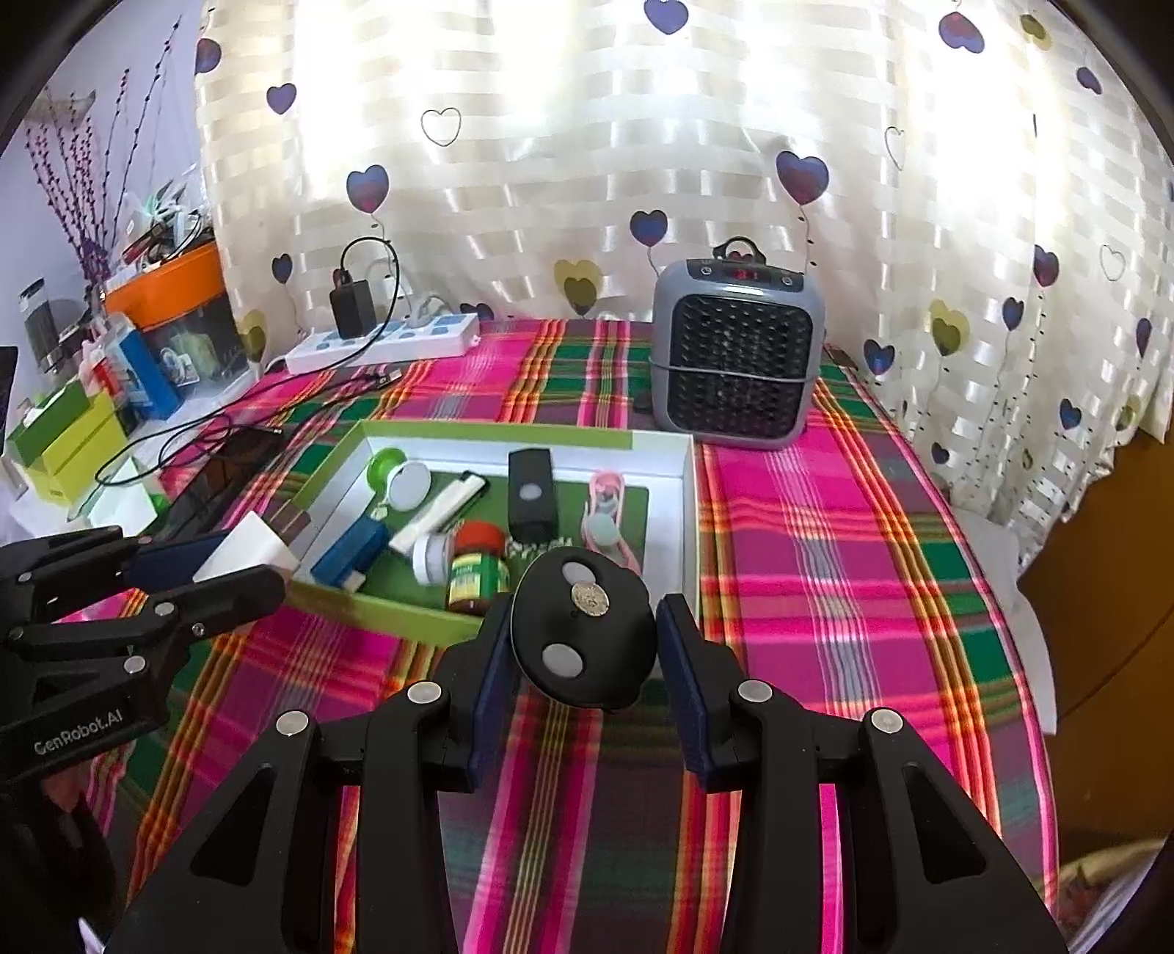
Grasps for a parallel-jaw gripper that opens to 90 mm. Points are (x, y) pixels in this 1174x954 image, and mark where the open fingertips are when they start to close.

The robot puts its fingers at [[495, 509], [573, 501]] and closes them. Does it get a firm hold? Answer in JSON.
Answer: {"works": true}

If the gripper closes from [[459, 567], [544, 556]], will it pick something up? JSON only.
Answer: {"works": false, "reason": "finger_hits_object"}

